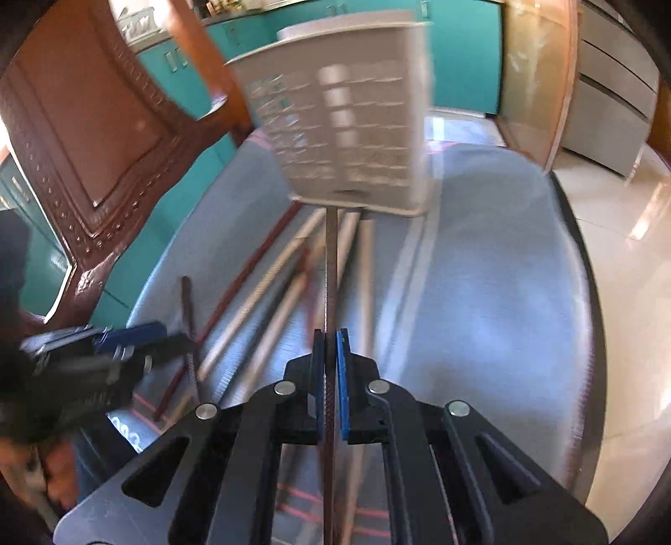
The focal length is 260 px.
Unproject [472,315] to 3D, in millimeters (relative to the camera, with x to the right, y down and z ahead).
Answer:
(93, 28, 152)

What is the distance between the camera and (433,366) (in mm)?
142

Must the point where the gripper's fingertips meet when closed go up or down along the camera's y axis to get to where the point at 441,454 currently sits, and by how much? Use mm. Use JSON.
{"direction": "down", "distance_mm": 19}

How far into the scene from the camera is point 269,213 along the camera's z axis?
24.9 cm

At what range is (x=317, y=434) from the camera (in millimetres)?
66

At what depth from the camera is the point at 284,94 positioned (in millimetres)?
150

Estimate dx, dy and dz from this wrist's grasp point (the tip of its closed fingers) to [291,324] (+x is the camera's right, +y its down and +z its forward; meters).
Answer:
(-0.029, 0.000, 0.048)

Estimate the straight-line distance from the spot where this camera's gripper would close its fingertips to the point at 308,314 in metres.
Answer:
0.053

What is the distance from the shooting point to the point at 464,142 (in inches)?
9.11

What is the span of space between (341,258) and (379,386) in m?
0.124

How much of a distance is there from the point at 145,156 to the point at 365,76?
0.692ft

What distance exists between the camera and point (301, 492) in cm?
11.1

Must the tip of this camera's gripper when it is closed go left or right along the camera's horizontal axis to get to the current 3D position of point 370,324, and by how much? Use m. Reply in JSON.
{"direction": "right", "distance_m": 0.024}

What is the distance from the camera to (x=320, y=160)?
0.654 ft

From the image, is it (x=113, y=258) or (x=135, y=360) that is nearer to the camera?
(x=135, y=360)

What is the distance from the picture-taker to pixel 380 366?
149 millimetres

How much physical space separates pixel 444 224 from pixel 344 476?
0.196 m

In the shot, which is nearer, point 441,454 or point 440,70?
point 441,454

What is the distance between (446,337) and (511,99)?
1.361 meters

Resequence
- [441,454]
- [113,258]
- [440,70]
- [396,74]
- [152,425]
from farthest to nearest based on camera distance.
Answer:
[440,70] > [113,258] > [152,425] > [396,74] > [441,454]

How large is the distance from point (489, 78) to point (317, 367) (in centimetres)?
158.1

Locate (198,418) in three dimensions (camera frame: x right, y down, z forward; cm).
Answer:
(-4.0, 4.4, 6.2)

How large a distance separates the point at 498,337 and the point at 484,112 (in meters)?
1.551

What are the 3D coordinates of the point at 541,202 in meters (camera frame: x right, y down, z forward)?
(0.191, -0.064, 0.171)

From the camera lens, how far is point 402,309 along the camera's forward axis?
167 millimetres

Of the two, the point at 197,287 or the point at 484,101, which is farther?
the point at 484,101

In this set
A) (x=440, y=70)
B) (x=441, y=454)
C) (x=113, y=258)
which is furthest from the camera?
(x=440, y=70)
